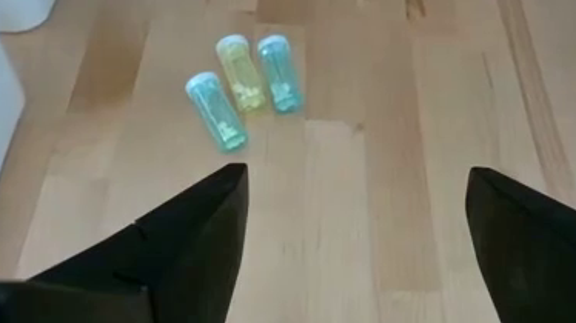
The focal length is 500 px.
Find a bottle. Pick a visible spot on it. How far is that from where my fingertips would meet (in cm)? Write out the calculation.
Where the fingertips would meet: pixel (360, 192), depth ≈ 11.0 cm
Bottle: pixel (273, 45), depth ≈ 41.0 cm
Forward = object depth − fingertip depth = 41.0 − 11.0 = 30.0 cm
Right of the fingertips ≈ -4.4 cm
Down from the fingertips ≈ -6.8 cm
Total distance = √(forward² + right² + down²) = √(30.0² + (-4.4)² + (-6.8)²) = 31.1 cm
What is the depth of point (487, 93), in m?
0.432
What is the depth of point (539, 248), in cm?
7.6
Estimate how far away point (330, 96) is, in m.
0.417
